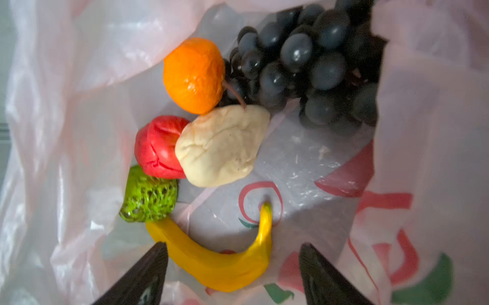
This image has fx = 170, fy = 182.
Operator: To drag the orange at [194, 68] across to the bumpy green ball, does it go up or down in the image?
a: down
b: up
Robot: a
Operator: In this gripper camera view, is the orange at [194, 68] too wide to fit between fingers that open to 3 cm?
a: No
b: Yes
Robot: b
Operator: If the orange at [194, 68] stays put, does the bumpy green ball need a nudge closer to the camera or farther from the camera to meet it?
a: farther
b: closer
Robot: b
